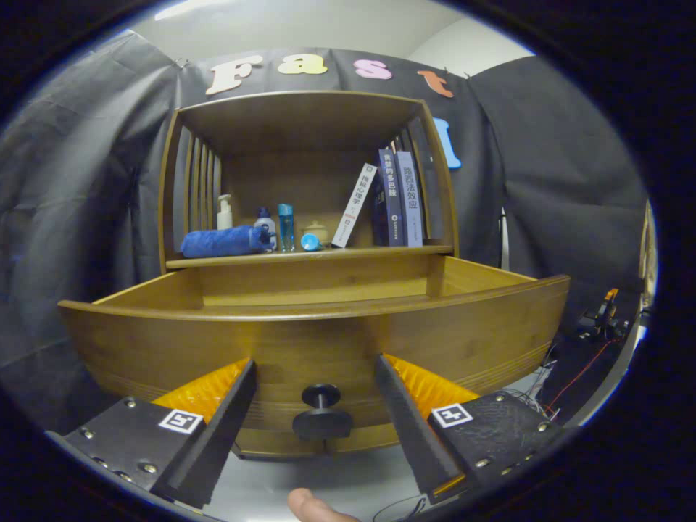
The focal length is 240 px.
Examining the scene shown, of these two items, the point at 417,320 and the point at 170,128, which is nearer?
the point at 417,320

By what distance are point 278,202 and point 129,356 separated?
64.4cm

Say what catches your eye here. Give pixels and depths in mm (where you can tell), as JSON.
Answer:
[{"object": "royal-blue rolled cloth", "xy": [223, 242], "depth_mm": 390}, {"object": "clear blue bottle", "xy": [285, 226]}, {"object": "cabinet", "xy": [310, 116], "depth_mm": 462}, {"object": "leaning white book", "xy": [354, 205], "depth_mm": 559}, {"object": "small black-and-white square marker", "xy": [180, 421], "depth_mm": 49}, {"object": "beige pot", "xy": [317, 230]}]

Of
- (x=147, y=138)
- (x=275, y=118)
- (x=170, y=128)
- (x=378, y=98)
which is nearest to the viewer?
(x=170, y=128)

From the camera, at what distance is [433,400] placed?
8.7 centimetres

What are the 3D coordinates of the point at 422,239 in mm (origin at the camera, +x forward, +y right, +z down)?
(519, 169, -56)

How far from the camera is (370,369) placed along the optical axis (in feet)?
0.49

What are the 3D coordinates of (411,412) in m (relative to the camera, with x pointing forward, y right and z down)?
(0.078, 0.030, 0.072)

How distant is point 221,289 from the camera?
42.6 centimetres

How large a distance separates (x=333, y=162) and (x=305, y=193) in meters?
0.15

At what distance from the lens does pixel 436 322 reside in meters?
0.15

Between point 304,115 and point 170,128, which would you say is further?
point 304,115

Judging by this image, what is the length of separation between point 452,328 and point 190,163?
22.94 inches

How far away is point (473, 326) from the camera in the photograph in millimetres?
161

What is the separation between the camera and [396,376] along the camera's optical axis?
0.12 m

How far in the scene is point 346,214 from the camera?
0.56 meters

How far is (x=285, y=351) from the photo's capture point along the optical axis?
0.14 meters

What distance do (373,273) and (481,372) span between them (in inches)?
12.82
